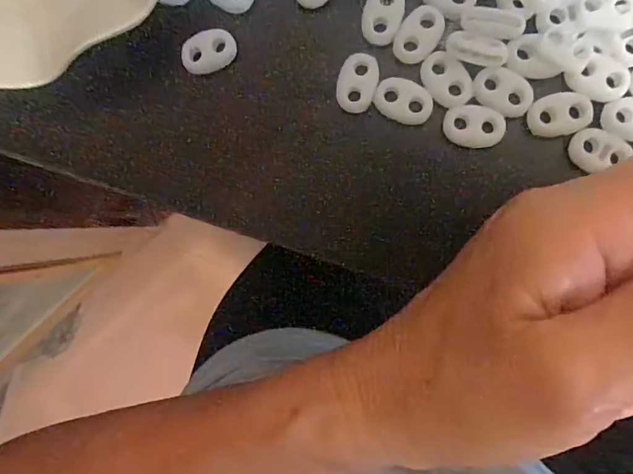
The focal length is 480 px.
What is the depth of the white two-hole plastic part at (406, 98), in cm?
17.9
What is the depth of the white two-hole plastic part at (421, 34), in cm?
18.0
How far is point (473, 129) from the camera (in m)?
0.178
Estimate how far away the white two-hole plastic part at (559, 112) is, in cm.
17.5
